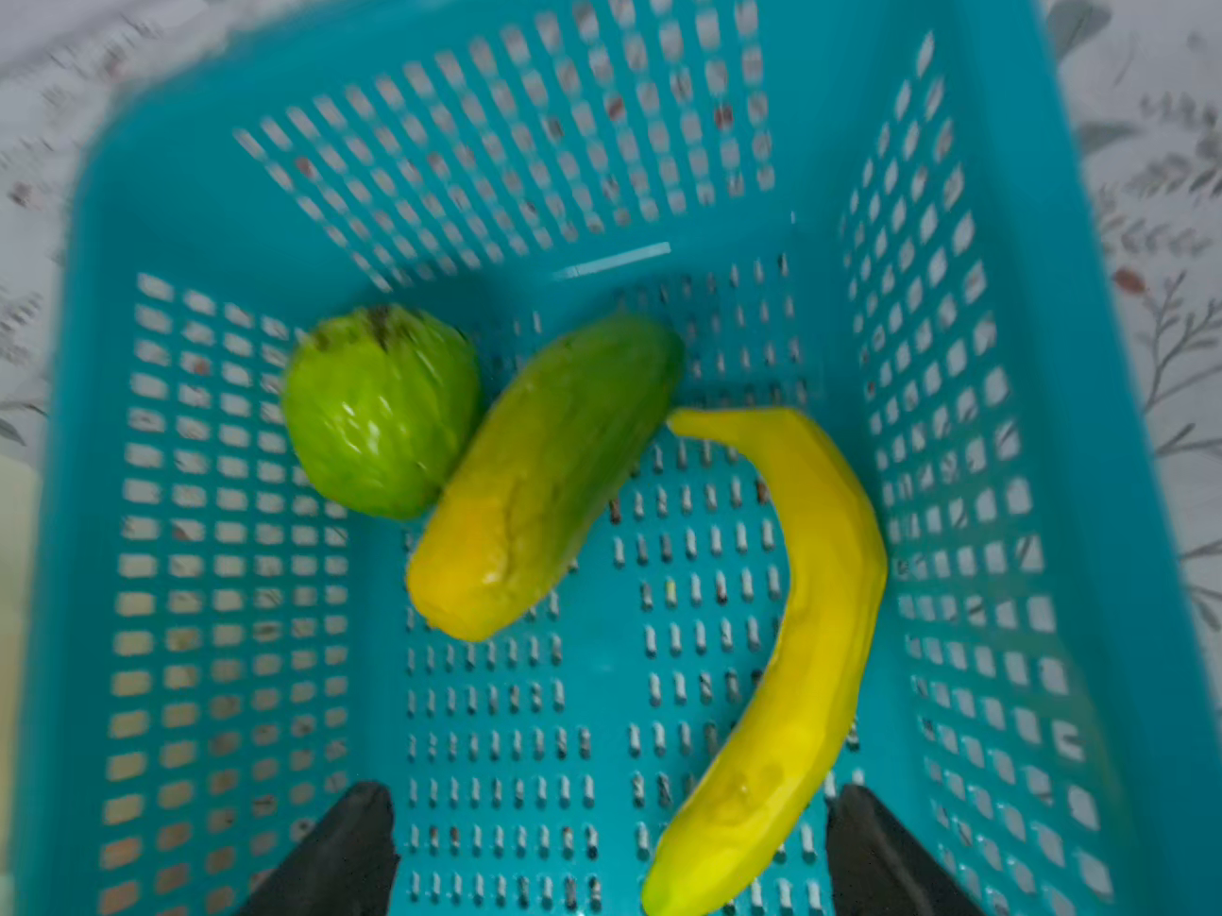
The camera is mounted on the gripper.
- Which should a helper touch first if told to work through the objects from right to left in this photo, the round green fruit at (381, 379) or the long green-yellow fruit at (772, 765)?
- The long green-yellow fruit
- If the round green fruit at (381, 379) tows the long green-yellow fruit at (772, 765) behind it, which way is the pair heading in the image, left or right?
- Left
